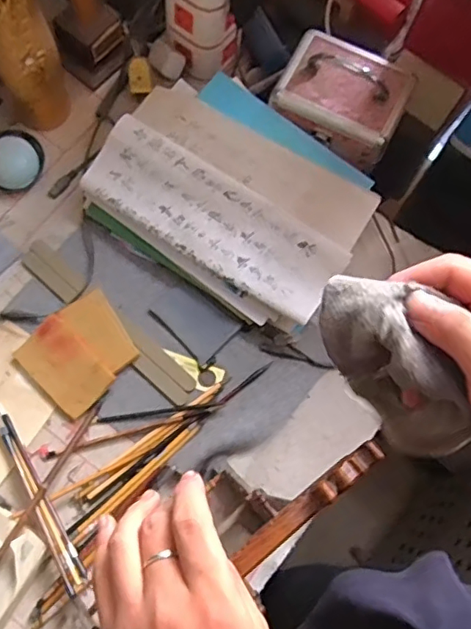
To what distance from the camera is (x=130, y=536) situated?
0.29 meters

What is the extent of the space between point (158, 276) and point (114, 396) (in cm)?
17.6

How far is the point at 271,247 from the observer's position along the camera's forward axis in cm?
69.7

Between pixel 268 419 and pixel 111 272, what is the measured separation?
28.5 cm

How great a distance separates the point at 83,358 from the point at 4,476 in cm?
17.6

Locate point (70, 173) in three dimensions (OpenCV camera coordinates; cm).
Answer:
(-23.4, -19.6, 77.7)

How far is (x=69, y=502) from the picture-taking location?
62.8 centimetres

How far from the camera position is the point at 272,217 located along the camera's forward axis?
70.8 centimetres

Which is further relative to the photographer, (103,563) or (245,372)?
(245,372)

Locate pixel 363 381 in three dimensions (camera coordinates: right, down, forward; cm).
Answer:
(8.3, 4.5, 36.3)

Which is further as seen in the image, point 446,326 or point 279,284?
point 279,284

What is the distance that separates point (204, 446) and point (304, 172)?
14.64 inches

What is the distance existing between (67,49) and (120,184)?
25.7 cm

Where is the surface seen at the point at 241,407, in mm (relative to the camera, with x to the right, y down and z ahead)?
(8, 121, 692)

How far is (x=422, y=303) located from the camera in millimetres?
308

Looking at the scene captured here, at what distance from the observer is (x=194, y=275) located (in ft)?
2.34

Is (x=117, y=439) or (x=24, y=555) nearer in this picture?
(x=24, y=555)

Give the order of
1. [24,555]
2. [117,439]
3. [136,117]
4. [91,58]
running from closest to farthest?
[24,555] → [117,439] → [136,117] → [91,58]

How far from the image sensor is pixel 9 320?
0.70 metres

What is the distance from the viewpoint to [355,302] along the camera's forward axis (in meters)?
0.31

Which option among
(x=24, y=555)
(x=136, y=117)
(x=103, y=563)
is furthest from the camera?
(x=136, y=117)

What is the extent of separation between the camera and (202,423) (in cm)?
67.4

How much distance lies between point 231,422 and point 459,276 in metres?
0.41
